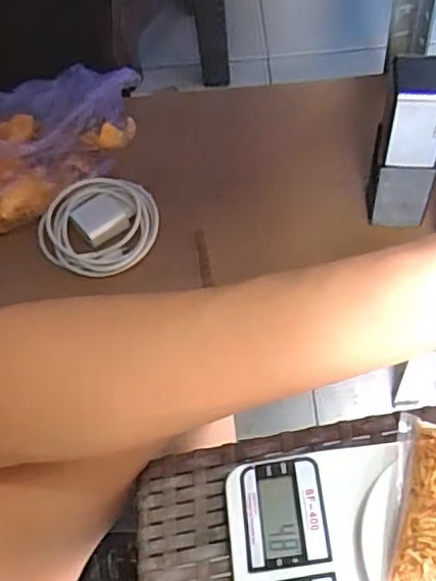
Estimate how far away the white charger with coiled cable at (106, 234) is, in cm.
62.8
